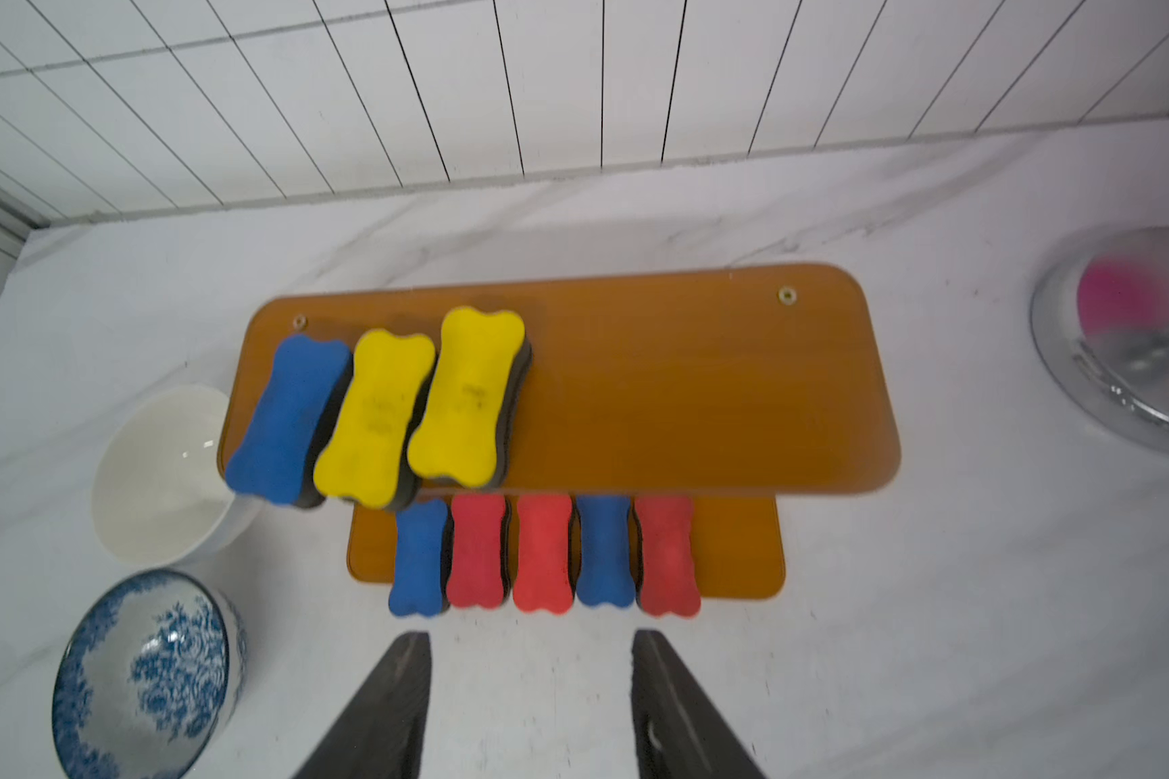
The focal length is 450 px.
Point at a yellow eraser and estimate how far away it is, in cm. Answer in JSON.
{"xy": [359, 471], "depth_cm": 18.7}
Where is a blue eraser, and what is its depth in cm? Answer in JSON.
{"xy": [269, 469], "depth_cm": 19.1}
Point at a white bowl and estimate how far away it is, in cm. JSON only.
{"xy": [170, 513], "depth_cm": 35.8}
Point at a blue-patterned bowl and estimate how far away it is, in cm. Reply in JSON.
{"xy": [152, 663], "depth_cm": 32.0}
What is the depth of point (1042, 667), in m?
0.26
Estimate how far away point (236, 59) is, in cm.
37.3
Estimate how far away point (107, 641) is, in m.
0.30
